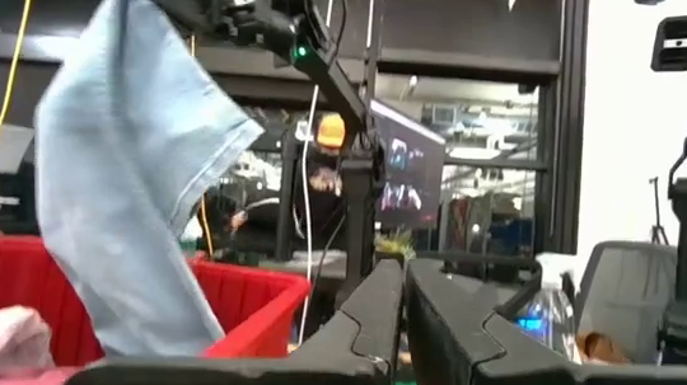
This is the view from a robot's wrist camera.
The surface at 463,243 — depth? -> 4043 mm
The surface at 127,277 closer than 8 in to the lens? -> no
